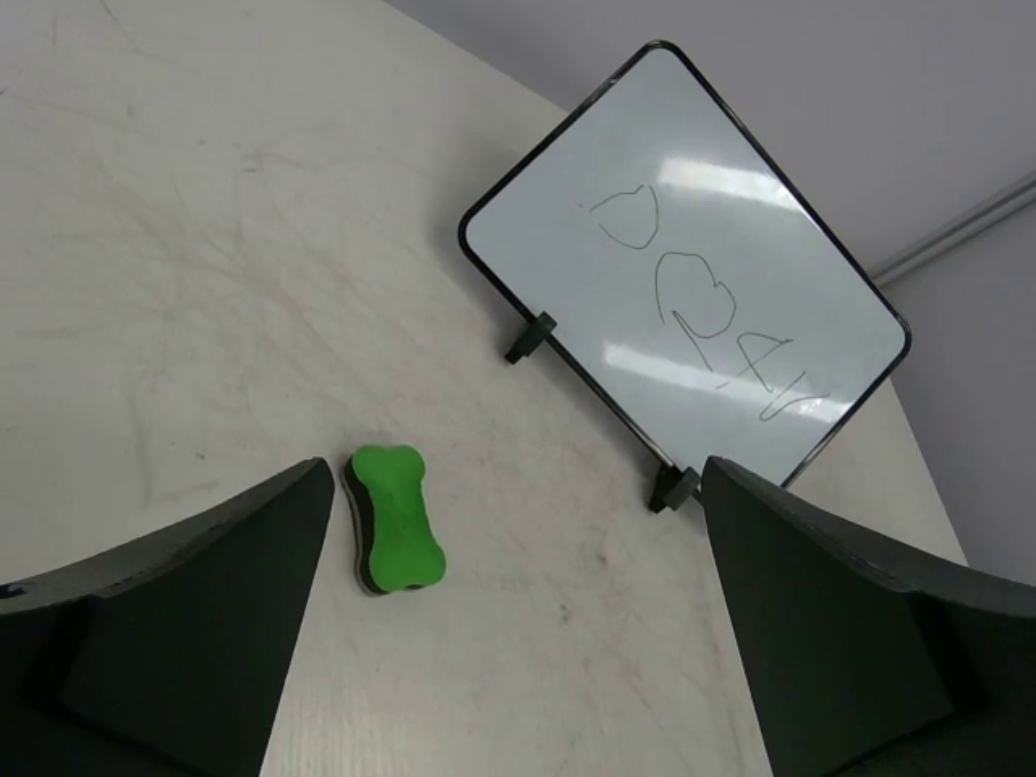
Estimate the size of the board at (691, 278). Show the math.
True span ~ 29.2 cm
Edge pixels: (553, 131), (834, 431)
Span in pixels = sqrt((834 - 553)**2 + (431 - 131)**2) = 411 px
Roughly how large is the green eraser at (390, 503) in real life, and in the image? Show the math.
True span ~ 6.9 cm
Edge pixels: (382, 447), (404, 587)
Span in pixels = sqrt((404 - 382)**2 + (587 - 447)**2) = 142 px
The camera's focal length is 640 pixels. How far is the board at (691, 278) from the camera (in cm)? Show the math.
Depth = focal length * true span / span in pixels = 640 * 29.2 / 411 = 45.5 cm
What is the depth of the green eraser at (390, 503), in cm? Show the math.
Depth = focal length * true span / span in pixels = 640 * 6.9 / 142 = 31.1 cm
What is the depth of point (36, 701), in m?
0.063
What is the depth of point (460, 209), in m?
0.463
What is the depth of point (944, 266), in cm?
90.3
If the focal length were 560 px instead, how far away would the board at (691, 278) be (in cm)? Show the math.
Depth = focal length * true span / span in pixels = 560 * 29.2 / 411 = 39.8 cm
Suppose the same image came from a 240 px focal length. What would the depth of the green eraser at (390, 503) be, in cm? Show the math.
Depth = focal length * true span / span in pixels = 240 * 6.9 / 142 = 11.7 cm
